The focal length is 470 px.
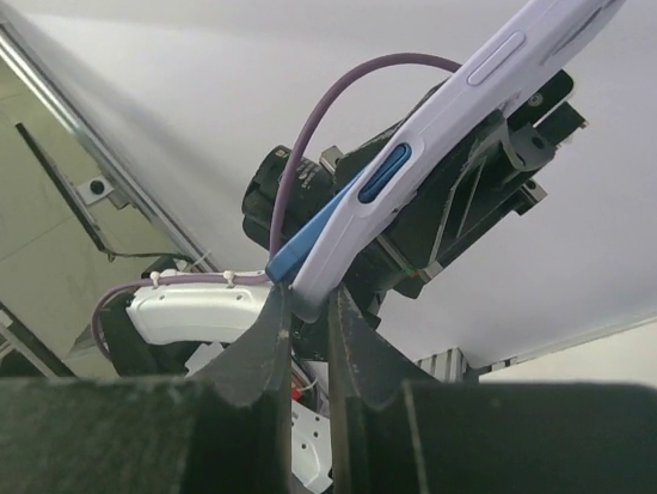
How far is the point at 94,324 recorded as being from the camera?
17.29 inches

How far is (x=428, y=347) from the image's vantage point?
0.807 metres

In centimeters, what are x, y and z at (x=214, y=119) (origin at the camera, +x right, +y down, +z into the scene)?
(-17.1, -19.2, 69.2)

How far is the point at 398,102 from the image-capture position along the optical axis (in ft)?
1.951

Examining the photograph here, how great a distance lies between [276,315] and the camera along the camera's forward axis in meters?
0.114

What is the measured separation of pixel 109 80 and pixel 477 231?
68.9 cm

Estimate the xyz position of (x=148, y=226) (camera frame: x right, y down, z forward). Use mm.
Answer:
(-318, -36, 816)

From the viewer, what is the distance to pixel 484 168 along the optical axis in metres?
0.207

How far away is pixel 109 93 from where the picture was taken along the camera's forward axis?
73.0cm

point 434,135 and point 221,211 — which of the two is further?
point 221,211

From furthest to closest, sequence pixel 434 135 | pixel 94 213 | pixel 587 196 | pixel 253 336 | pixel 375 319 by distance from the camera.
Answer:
pixel 94 213, pixel 587 196, pixel 375 319, pixel 434 135, pixel 253 336

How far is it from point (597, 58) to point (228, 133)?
1.600 ft

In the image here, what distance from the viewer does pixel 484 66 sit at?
0.123 metres

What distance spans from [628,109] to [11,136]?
303.1 cm

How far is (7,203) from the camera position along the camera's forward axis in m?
2.445

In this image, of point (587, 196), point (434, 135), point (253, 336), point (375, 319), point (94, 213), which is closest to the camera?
point (253, 336)

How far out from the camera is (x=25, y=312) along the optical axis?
90.86 inches

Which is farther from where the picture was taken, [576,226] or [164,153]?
[164,153]

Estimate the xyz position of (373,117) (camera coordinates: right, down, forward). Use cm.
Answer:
(5.9, -17.1, 61.7)

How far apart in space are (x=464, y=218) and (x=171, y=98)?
0.616 m

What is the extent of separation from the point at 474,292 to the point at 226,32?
0.520 meters

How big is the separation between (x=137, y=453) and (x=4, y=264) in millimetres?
2817

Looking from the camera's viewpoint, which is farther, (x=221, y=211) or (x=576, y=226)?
(x=221, y=211)
